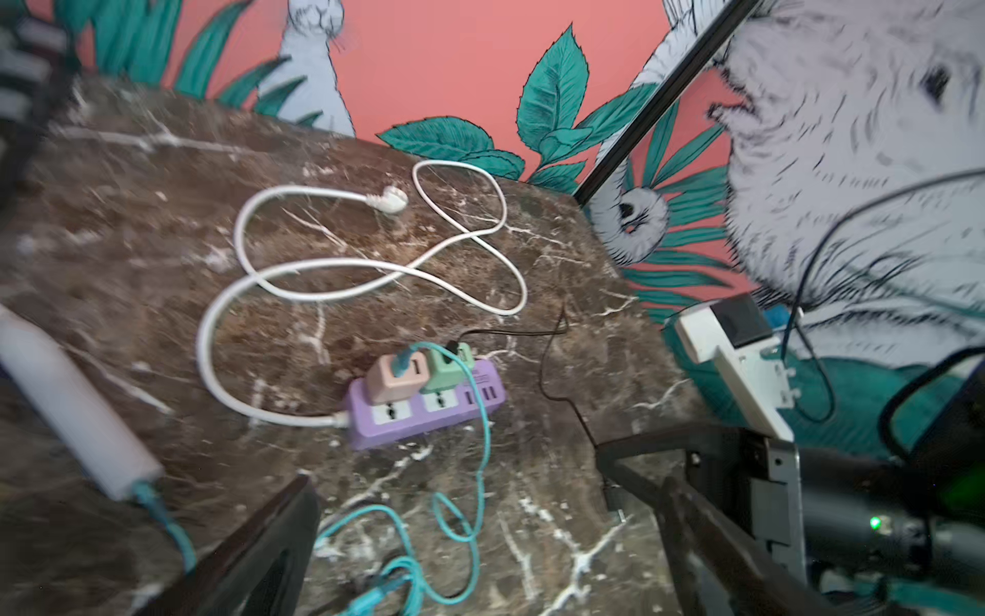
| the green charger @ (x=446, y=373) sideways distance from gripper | Left: 0.032 metres |
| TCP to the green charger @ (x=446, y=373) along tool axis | 0.178 metres |
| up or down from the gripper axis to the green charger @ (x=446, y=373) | Down |
